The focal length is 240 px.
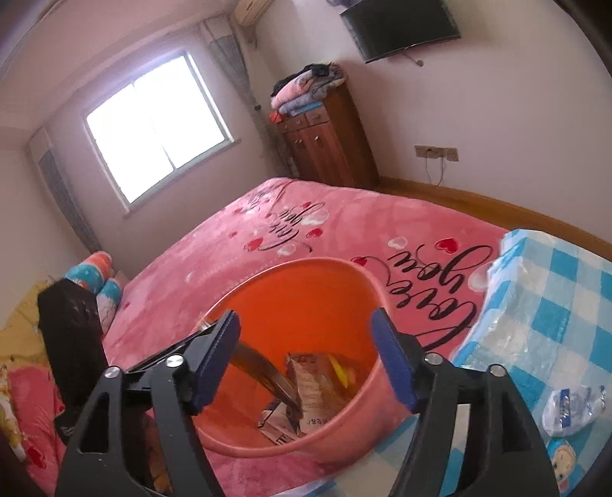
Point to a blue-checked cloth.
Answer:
(565, 275)

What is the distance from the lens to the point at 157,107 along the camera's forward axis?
182.6 centimetres

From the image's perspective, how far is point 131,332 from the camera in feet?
2.638

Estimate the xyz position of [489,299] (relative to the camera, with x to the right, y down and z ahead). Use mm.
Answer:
(263, 67, 262)

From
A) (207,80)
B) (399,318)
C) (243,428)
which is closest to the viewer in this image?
(243,428)

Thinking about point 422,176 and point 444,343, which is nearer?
point 444,343

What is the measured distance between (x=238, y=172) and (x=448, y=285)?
250.6cm

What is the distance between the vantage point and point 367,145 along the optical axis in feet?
5.995

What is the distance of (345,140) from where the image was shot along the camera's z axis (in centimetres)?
170.9

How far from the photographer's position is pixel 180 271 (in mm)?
1043

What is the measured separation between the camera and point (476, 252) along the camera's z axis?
1.417 ft

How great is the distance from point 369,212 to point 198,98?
2.515 metres

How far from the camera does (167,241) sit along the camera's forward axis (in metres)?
2.286

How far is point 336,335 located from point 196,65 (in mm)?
2910

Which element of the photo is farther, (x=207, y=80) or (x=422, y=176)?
(x=207, y=80)

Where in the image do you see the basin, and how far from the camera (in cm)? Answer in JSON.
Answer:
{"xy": [306, 290], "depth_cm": 28.3}

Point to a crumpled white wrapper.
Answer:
(570, 405)

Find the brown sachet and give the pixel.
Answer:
(264, 369)

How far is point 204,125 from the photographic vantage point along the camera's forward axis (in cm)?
219.0

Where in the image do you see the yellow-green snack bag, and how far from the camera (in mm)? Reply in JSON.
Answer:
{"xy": [317, 378], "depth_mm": 270}

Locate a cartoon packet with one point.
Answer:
(562,459)

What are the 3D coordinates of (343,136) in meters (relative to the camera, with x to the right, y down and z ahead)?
(0.281, -0.920, 1.691)

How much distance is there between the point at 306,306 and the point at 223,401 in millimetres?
160
